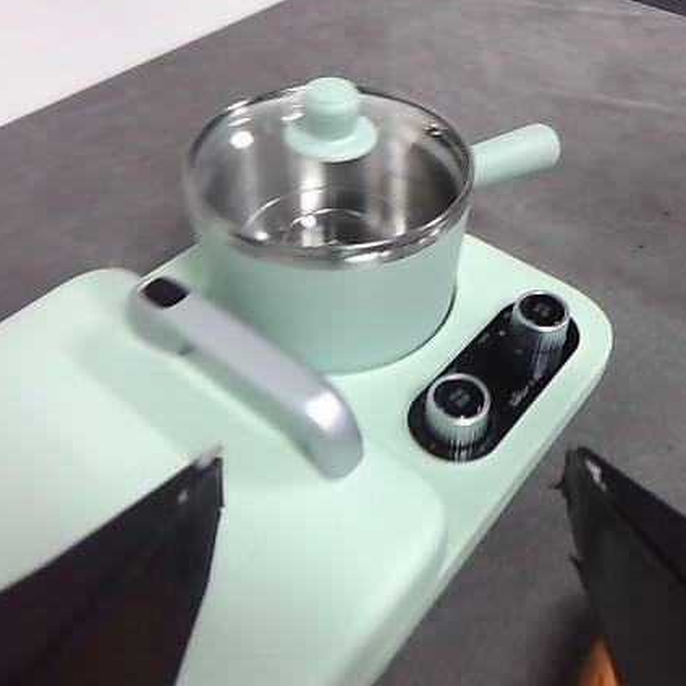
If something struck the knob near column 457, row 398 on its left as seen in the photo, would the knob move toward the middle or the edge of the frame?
the edge

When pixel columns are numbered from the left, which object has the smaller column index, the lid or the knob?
the lid

